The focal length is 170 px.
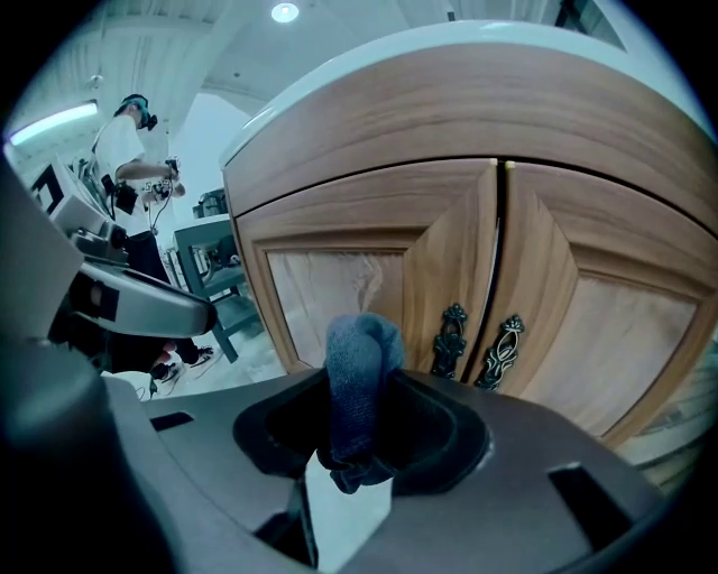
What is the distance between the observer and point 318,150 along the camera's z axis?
0.322 feet

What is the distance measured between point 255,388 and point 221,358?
45.41 inches

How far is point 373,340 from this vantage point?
0.10m

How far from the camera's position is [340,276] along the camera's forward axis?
0.465ft

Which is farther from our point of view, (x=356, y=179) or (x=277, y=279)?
(x=277, y=279)

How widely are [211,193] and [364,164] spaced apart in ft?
8.68

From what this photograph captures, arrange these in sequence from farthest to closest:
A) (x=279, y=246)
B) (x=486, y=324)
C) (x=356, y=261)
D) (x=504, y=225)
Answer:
(x=279, y=246) → (x=356, y=261) → (x=486, y=324) → (x=504, y=225)

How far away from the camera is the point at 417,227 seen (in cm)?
8.9

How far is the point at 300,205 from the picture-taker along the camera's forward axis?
0.12 m

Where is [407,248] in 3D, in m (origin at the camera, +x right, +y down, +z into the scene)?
(0.029, -0.023, 0.099)

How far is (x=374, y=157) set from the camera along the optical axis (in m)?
0.08

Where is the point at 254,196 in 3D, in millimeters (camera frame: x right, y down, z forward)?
(-112, -96, 151)

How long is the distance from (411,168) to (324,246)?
0.279 feet

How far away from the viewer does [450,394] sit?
6.0 centimetres

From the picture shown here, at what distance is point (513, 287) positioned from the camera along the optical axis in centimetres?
7.3

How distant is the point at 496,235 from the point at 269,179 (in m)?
0.18

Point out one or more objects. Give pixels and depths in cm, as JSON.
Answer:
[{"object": "dark blue cloth", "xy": [361, 376], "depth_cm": 8.5}]

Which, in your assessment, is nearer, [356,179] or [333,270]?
[356,179]
